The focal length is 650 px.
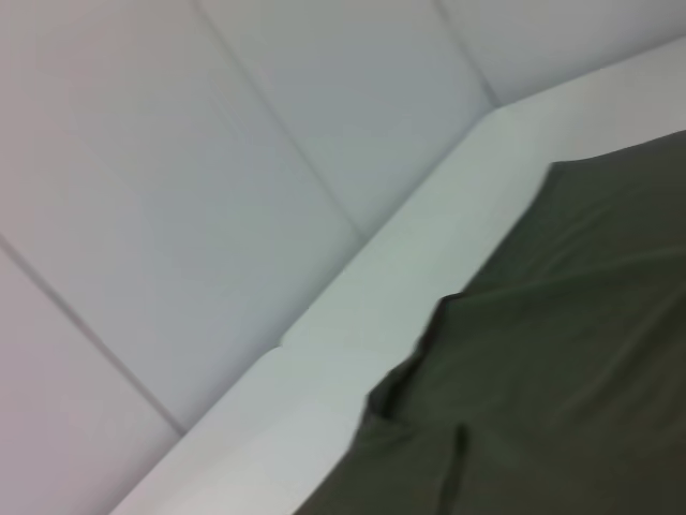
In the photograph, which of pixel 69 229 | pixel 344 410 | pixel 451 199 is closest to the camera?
pixel 344 410

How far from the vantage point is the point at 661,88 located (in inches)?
30.70

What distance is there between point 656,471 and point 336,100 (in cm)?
73.4

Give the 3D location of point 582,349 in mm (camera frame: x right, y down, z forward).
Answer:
(169, 65, 474)

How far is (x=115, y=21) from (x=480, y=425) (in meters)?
0.634

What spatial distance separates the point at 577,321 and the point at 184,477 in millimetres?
436

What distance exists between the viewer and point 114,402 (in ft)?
2.510

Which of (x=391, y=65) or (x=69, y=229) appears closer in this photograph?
(x=69, y=229)

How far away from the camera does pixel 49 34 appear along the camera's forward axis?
2.430 ft

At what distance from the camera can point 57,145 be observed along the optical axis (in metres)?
0.741

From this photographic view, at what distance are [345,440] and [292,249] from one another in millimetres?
399

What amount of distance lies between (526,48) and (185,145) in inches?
22.11

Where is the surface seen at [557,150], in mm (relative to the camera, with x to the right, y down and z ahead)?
(261, -136, 817)

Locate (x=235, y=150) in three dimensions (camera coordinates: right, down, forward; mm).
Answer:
(-152, -146, 871)

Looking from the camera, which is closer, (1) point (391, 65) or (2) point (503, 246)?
(2) point (503, 246)

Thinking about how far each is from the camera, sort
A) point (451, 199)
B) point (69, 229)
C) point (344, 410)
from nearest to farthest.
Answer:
point (344, 410) → point (69, 229) → point (451, 199)

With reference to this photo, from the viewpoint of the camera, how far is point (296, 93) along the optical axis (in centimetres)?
93.1

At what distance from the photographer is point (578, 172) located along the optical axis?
2.385 ft

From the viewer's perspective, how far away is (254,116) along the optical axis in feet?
2.919

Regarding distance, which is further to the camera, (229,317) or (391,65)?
(391,65)

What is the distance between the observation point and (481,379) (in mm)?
516

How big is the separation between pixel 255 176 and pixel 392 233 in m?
0.211

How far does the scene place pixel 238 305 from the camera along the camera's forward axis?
0.863 meters
